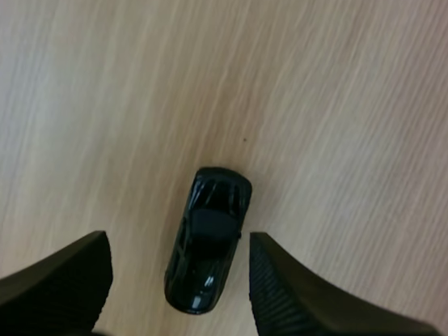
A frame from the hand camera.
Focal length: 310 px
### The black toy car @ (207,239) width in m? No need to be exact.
I'd say 0.03 meters.

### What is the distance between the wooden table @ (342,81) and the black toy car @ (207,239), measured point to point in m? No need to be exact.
Somewhere around 0.09 meters.

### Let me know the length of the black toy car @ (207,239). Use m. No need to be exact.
Maybe 0.07 meters.

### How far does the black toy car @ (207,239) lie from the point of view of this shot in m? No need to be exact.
Depth: 0.14 meters.

